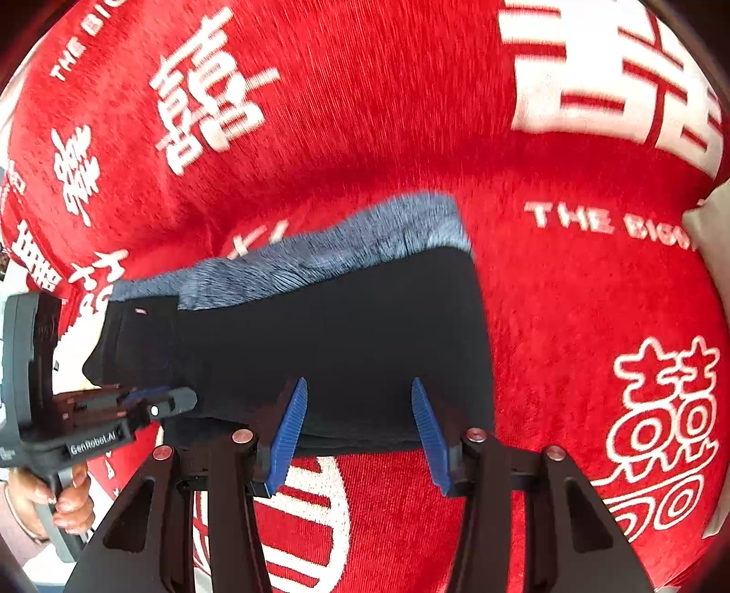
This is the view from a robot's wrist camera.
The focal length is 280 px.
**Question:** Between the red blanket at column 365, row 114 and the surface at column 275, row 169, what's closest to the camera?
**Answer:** The red blanket at column 365, row 114 is nearer the lens.

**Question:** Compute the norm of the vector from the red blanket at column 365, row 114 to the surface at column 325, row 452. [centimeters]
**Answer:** I get 25.6 cm.

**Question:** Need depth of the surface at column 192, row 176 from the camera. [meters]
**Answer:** Approximately 0.252 m.

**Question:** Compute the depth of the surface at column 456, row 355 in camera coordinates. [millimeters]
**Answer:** Depth: 150 mm.

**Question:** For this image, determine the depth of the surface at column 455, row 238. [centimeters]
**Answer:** It's about 17.5 cm away.

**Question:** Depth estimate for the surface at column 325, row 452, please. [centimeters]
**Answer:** It's roughly 17.3 cm from the lens.

